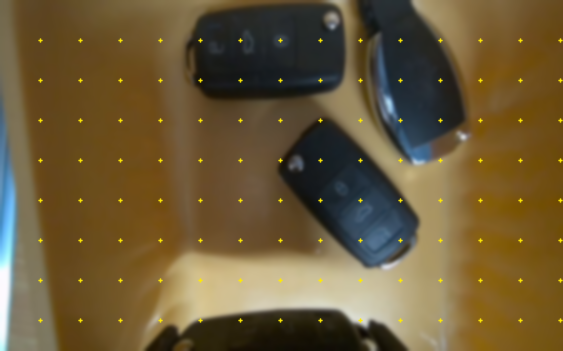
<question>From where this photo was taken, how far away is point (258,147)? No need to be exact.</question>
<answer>roughly 12 cm</answer>
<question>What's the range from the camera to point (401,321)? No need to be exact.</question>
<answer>roughly 13 cm</answer>
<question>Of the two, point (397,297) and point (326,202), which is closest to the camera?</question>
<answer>point (326,202)</answer>
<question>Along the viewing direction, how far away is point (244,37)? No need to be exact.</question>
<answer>roughly 11 cm</answer>
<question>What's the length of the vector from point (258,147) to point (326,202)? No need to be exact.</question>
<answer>roughly 4 cm</answer>
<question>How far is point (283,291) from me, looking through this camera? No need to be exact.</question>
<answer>roughly 13 cm</answer>
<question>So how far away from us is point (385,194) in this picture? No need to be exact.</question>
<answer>roughly 11 cm</answer>
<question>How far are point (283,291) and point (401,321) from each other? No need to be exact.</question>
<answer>roughly 6 cm</answer>
